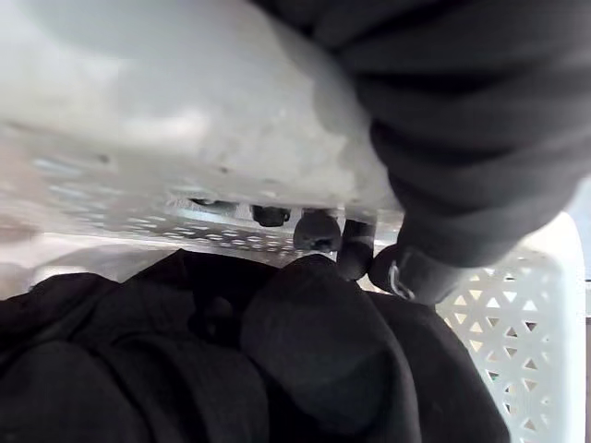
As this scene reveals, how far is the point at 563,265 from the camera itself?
14.8cm

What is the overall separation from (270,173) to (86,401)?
0.070 meters

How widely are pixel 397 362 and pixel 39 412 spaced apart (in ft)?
0.296

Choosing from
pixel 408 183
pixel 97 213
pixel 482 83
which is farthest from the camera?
pixel 97 213

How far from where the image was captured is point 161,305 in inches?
5.39

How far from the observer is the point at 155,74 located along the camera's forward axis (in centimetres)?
4.7

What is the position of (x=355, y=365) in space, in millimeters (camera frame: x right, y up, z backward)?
(16, -39, -82)

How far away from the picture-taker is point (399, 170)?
6.4 centimetres

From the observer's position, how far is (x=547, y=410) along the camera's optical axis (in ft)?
0.458

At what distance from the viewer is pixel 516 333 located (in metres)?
0.155

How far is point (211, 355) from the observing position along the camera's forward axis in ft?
0.289

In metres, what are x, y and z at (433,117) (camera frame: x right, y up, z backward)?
(0.024, 0.021, -0.050)

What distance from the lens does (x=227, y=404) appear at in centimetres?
7.9

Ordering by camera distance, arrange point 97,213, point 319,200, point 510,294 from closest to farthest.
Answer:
point 319,200
point 97,213
point 510,294

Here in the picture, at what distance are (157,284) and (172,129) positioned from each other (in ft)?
0.364

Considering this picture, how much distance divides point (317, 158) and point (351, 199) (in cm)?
2.7

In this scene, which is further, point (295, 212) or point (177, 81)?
point (295, 212)

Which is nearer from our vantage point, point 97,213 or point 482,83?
point 482,83

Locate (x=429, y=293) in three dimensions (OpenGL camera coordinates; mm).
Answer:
(44, -21, -96)

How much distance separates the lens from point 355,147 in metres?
0.067

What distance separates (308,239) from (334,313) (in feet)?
0.094

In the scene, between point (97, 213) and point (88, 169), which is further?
point (97, 213)

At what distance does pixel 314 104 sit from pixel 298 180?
0.069 ft
